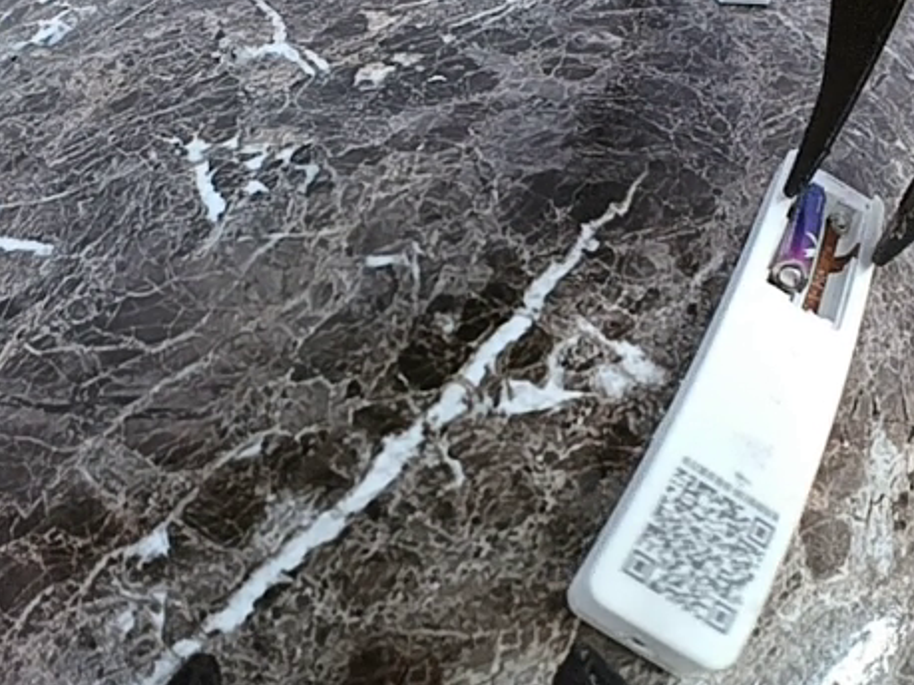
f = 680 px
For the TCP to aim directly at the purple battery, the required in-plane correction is 10.7 cm to the right and 4.1 cm up.
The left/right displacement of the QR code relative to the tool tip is 5.9 cm to the right.
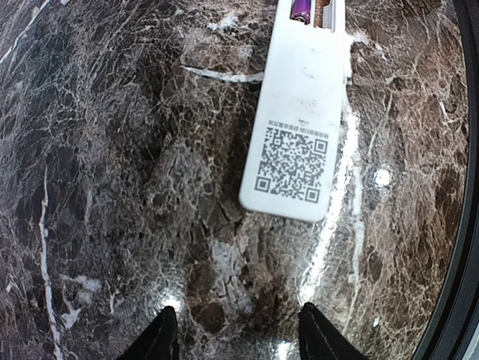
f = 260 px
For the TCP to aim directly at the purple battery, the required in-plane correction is 2.8 cm to the right and 11.9 cm up.
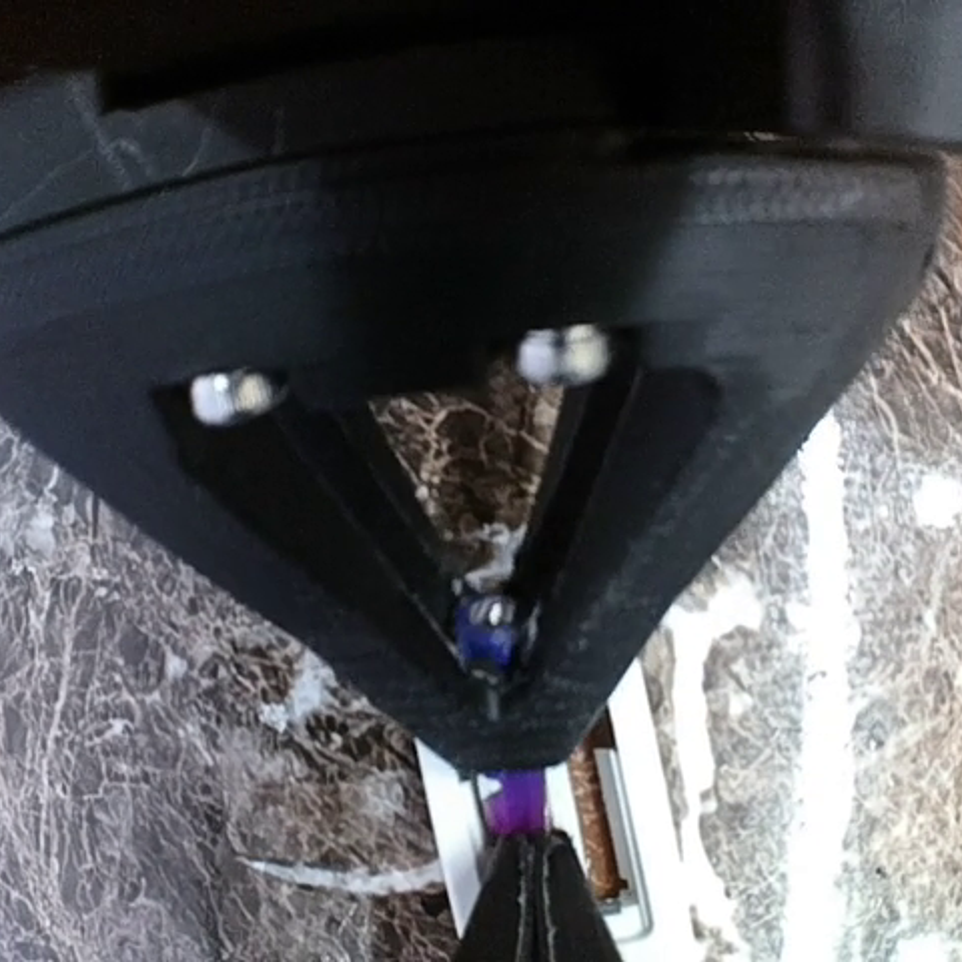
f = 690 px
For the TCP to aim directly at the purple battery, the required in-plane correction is 0.2 cm to the left and 0.9 cm up.
